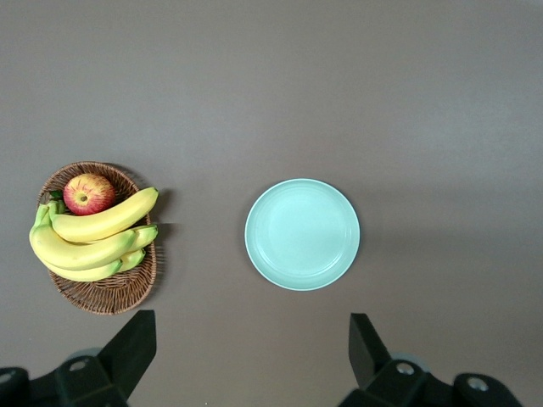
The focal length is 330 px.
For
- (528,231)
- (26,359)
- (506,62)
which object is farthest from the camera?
(26,359)

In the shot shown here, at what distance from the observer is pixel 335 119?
1.851ft

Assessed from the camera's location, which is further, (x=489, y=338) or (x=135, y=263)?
(x=489, y=338)

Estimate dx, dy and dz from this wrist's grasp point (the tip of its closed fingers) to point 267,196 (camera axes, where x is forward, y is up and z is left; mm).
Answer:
(407, 81, 1)

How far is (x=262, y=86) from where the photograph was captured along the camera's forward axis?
56.1cm

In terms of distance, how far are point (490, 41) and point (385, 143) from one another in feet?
0.761

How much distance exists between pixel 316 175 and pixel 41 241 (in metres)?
0.468

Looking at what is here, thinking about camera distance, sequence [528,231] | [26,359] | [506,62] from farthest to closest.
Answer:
[26,359], [528,231], [506,62]

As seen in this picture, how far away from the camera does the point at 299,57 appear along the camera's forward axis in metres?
0.552

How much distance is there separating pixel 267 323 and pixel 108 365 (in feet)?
1.764

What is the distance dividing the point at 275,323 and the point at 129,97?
1.601 feet

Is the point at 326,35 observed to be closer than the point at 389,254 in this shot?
Yes

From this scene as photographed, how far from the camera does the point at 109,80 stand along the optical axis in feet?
1.868

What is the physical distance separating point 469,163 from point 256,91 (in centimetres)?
38.7

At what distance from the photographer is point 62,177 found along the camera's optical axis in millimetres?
570

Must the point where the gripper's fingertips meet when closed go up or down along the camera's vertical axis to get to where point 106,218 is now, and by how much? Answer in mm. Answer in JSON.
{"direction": "up", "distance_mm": 44}

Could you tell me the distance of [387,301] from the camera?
604mm

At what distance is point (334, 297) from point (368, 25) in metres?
0.475

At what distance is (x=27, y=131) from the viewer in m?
0.587

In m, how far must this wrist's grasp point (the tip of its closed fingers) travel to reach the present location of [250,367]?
0.535

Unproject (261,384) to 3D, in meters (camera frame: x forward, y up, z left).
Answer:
(0.640, -0.348, 0.024)

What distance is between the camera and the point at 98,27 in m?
0.557

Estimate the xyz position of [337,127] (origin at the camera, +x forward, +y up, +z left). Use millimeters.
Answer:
(566, 137, -109)

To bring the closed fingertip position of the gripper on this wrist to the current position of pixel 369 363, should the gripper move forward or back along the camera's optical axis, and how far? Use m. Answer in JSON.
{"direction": "back", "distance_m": 0.046}

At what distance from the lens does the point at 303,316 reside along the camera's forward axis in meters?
0.616

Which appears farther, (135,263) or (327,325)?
(327,325)

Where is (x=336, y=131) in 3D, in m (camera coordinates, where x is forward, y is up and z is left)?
(0.567, 0.131, -0.107)
